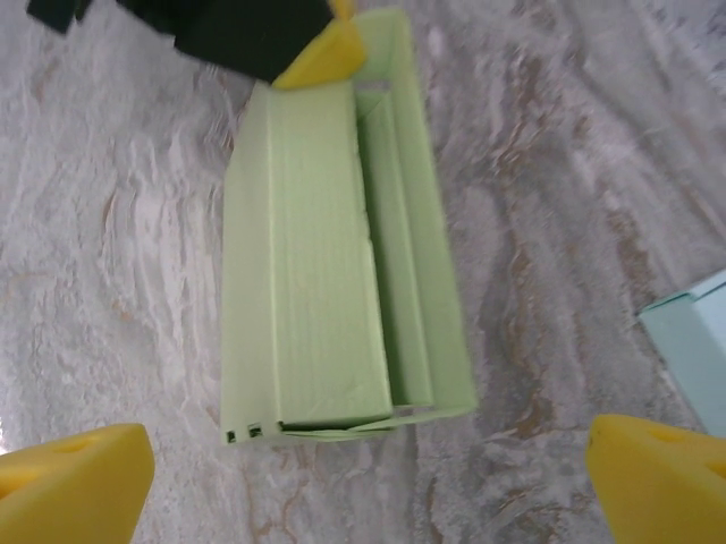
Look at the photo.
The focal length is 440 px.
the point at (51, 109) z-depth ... 26.3 centimeters
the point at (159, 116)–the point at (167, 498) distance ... 22.0 centimeters
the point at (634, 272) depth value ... 31.7 centimeters
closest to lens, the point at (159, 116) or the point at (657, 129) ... the point at (159, 116)
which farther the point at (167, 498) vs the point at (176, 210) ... the point at (176, 210)
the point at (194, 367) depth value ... 22.9 centimeters
